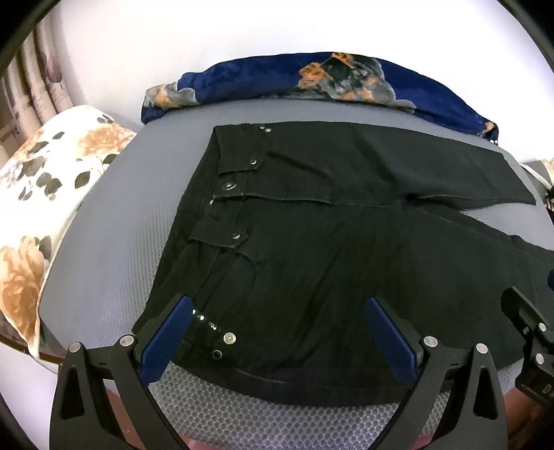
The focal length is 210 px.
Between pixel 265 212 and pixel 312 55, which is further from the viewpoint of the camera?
pixel 312 55

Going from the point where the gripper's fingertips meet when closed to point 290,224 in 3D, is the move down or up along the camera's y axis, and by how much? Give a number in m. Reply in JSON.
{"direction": "up", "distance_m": 0.045}

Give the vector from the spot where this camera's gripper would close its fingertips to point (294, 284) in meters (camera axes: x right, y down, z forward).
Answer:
(0.015, 0.008, 0.049)

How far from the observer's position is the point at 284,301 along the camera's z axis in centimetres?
17.1

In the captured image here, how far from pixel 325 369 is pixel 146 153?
17.91 inches

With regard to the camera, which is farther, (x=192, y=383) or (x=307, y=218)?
(x=307, y=218)

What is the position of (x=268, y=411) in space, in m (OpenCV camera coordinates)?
(-0.007, 0.136, 0.123)

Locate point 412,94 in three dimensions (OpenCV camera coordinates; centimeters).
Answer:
(30.9, -32.0, 33.7)

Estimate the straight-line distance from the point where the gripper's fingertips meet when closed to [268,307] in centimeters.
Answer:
4.6

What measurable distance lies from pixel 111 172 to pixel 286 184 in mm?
382

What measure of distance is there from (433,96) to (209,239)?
567mm

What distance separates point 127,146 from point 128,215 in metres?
0.268

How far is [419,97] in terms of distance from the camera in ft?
1.102

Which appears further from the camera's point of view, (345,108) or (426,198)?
(345,108)

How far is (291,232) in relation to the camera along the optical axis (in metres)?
0.209

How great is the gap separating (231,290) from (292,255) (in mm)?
63

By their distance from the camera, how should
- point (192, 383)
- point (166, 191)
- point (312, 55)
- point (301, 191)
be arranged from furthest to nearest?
point (312, 55) → point (166, 191) → point (301, 191) → point (192, 383)

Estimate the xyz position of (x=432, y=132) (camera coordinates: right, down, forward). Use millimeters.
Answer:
(349, -231, 346)

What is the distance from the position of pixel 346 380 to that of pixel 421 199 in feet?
0.733

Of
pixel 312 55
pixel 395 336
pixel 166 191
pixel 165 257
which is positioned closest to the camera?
pixel 395 336

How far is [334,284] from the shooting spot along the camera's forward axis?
0.583ft

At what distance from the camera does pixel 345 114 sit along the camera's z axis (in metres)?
0.370

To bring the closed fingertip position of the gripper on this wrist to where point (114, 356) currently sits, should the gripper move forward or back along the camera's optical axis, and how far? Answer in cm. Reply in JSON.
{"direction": "back", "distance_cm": 7.8}

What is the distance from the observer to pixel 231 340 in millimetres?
153

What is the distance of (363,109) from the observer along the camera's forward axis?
1.267 ft

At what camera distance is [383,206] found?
0.222 m

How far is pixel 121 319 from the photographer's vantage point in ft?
0.567
